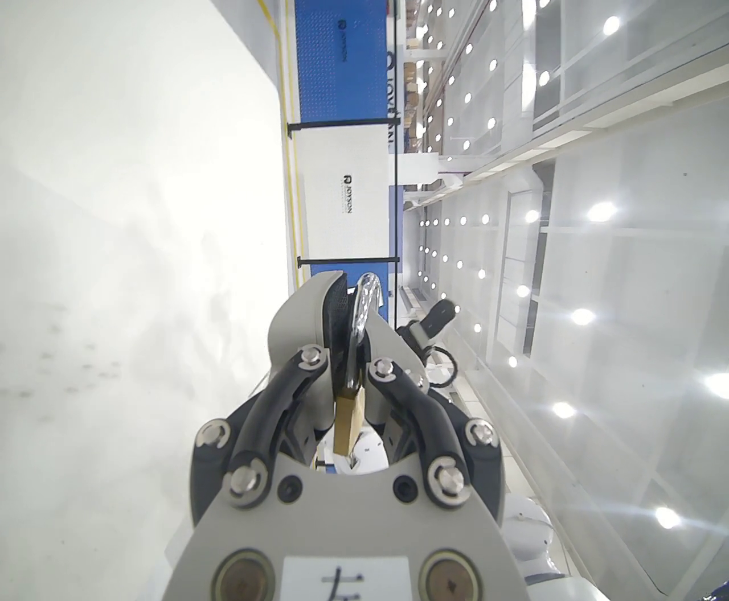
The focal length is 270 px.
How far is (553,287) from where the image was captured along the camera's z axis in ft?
14.663

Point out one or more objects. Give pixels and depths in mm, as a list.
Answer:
- shackle [364, 299]: 124 mm

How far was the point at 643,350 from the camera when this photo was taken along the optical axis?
331.4 cm

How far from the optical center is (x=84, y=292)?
0.178 m

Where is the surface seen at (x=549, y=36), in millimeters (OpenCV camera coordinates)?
(2978, -4042, 3723)

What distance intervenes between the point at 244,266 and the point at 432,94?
7808 mm

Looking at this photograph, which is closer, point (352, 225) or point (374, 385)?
point (374, 385)

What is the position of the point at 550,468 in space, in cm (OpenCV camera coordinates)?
(341.1, 291.2, 450.0)

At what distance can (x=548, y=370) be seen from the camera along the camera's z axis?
461.1 centimetres

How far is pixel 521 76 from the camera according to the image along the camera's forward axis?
4128 millimetres

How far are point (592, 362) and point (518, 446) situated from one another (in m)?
2.307

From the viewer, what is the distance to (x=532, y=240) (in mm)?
4780

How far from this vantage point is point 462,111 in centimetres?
577.2

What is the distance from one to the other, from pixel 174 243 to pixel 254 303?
0.219m

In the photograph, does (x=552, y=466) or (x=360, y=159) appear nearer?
(x=360, y=159)

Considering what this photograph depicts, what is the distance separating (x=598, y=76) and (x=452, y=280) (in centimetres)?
454.9

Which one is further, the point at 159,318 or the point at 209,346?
the point at 209,346

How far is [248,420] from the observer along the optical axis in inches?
2.92
